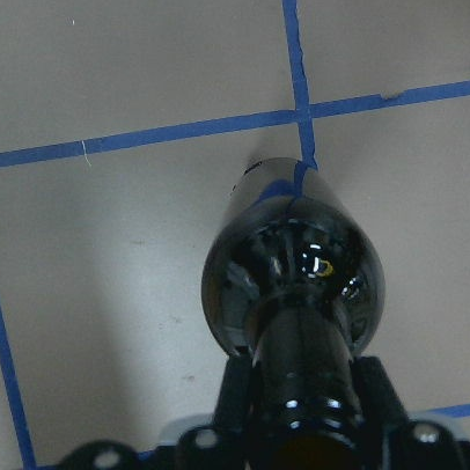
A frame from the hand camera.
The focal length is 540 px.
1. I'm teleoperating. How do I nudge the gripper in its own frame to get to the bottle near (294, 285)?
Left 1 mm, then up 26 mm, then forward 21 mm
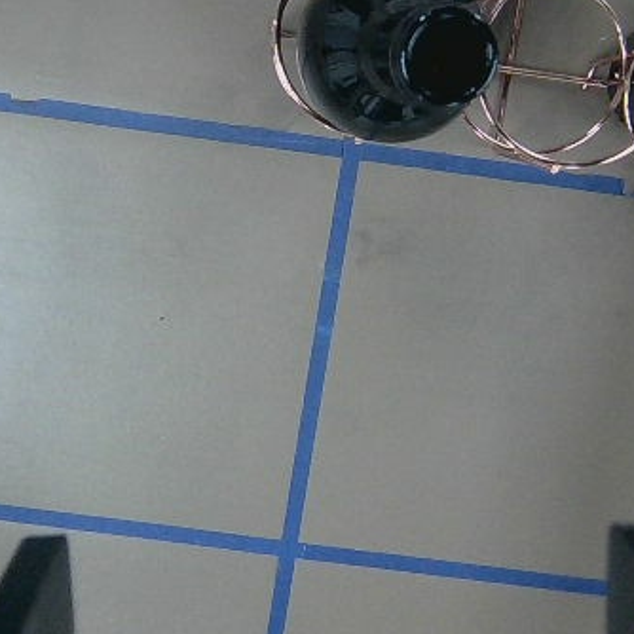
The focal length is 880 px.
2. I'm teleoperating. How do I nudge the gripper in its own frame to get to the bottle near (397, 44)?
Right 22 mm, then up 99 mm, then forward 81 mm
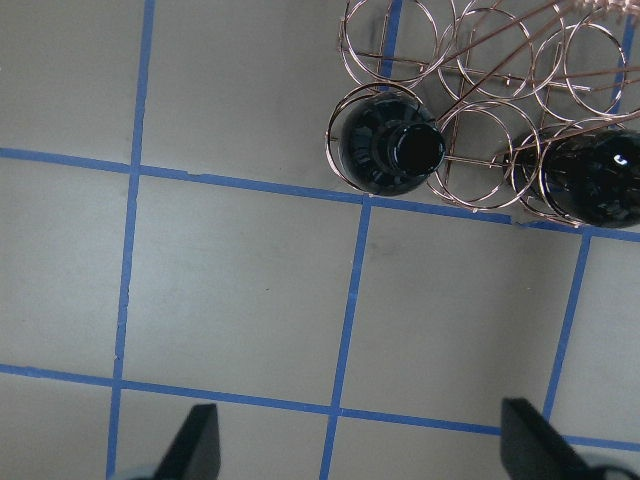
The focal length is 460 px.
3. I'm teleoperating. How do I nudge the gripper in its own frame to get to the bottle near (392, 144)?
Right 23 mm, then up 100 mm, then forward 82 mm
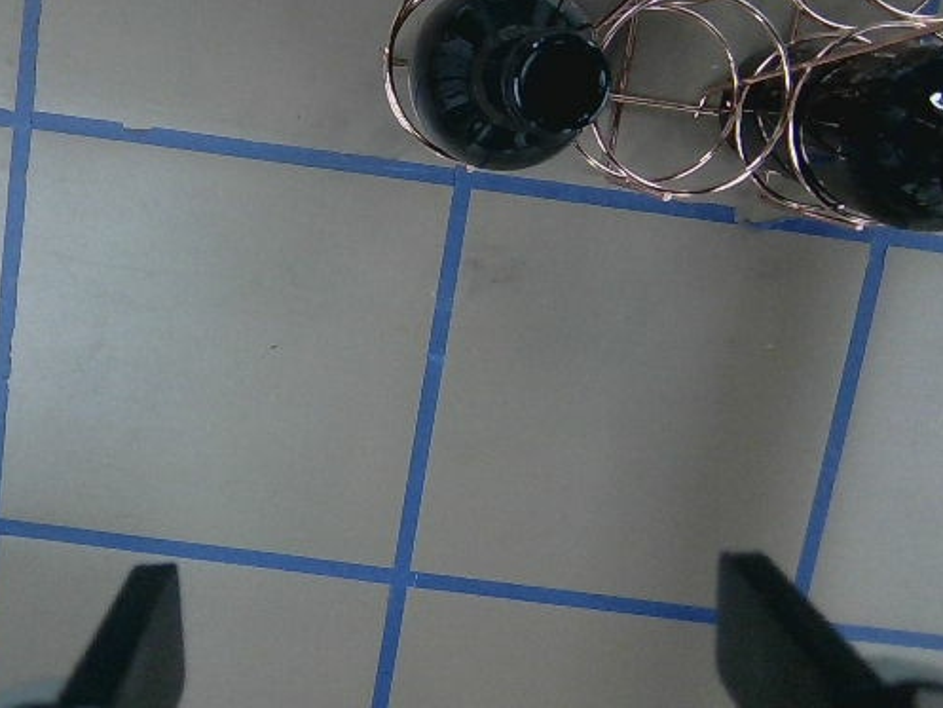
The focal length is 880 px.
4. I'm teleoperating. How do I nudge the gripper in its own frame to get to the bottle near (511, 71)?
Right 23 mm, then up 100 mm, then forward 82 mm
